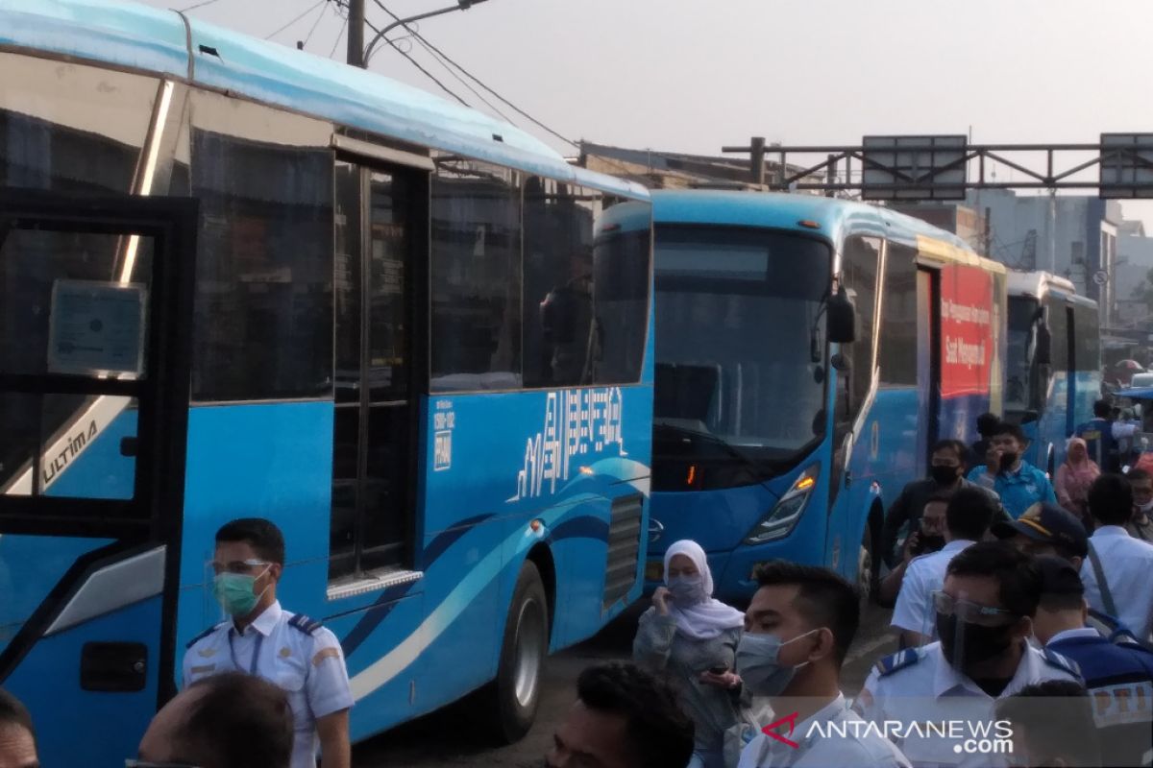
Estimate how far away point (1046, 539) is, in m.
6.348
